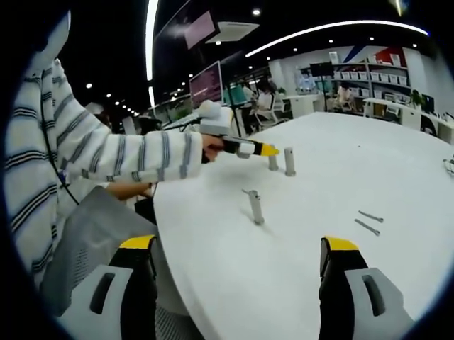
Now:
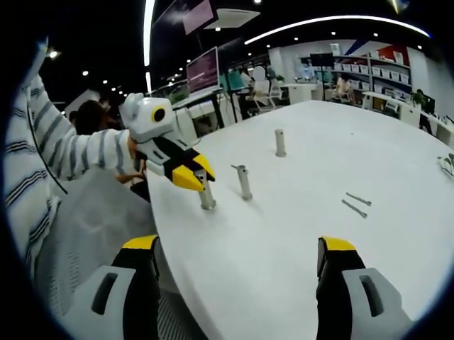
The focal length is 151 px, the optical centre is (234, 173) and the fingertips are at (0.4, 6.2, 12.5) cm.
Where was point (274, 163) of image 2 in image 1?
[284, 183]
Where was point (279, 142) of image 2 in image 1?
[288, 161]
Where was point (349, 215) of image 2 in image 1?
[362, 234]
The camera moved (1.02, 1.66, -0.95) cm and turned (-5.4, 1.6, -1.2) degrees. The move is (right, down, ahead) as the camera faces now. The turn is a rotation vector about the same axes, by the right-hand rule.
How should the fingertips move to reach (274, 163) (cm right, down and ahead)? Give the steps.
Match in image 1: (284, 183)
Lens distortion: small
Corrected for the turn = (284, 183) rotated by (5.4, -1.6, 1.2) degrees = (279, 170)
Shift in y = 170 - 163 = 7 px, too small to triangulate
Estimated depth ≈ 32.5 cm
Right of the camera ≈ 9.0 cm
Down from the camera ≈ -2.1 cm
Offset = (right, down, depth) - fingertips = (9.0, -2.1, 32.5) - (0.4, 6.2, 12.5) = (8.6, -8.3, 20.0) cm
Between the fingers? no
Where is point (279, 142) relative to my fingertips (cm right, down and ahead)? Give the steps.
Match in image 1: (288, 161)
Lens distortion: small
Corrected for the turn = (288, 161) rotated by (5.4, -1.6, 1.2) degrees = (284, 148)
Shift in y = 148 - 142 = 6 px, too small to triangulate
Estimated depth ≈ 32.9 cm
Right of the camera ≈ 10.3 cm
Down from the camera ≈ -7.0 cm
Offset = (right, down, depth) - fingertips = (10.3, -7.0, 32.9) - (0.4, 6.2, 12.5) = (9.9, -13.2, 20.4) cm
Between the fingers? no
